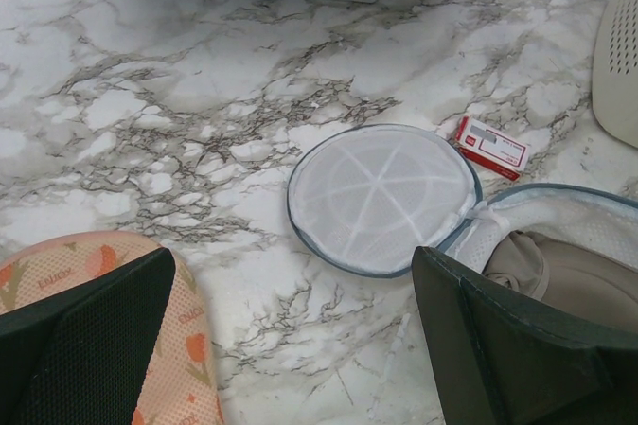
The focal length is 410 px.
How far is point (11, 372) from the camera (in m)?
0.069
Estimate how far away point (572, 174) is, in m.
0.418
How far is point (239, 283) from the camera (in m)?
0.353
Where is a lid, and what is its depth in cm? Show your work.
Location: (384, 189)
Edge pixels: (315, 253), (439, 136)
Size in pixels = sqrt((439 - 315)**2 + (253 - 136)**2) = 170 px
Physical size ~ 15.4 cm
Distance from the camera = focal length * physical size / size in pixels = 410 * 15.4 / 170 = 37.1 cm
